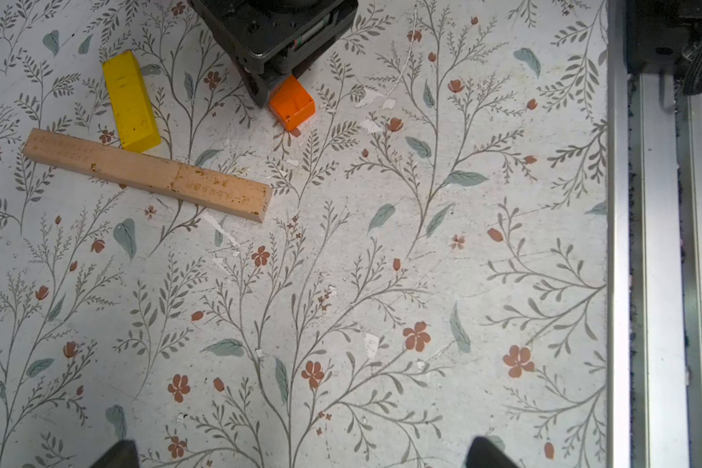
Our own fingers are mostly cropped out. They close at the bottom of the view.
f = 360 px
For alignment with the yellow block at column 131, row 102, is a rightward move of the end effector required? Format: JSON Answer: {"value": false}
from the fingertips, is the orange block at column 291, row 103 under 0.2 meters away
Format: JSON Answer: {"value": false}
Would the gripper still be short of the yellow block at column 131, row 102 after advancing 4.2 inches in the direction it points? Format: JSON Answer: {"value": true}
